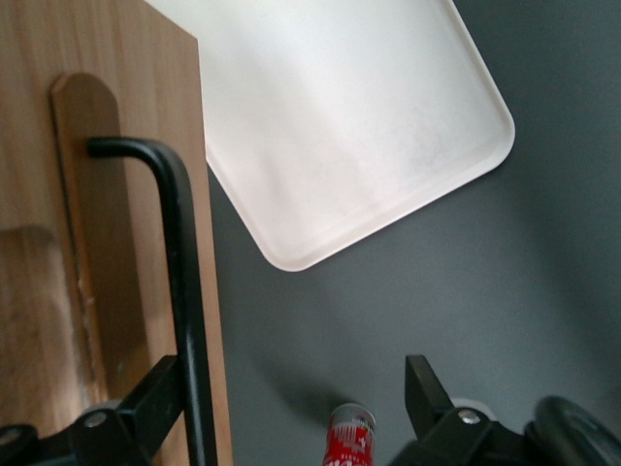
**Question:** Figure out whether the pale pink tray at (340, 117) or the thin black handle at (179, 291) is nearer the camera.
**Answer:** The thin black handle is nearer.

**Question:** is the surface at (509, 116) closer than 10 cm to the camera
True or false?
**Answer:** false

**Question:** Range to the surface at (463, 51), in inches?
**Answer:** Close to 13.1 in.

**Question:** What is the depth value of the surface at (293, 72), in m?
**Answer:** That's 0.358 m.

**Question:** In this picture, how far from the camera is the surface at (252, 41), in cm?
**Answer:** Depth: 35.8 cm.

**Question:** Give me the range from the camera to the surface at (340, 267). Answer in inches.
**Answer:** About 15.5 in.

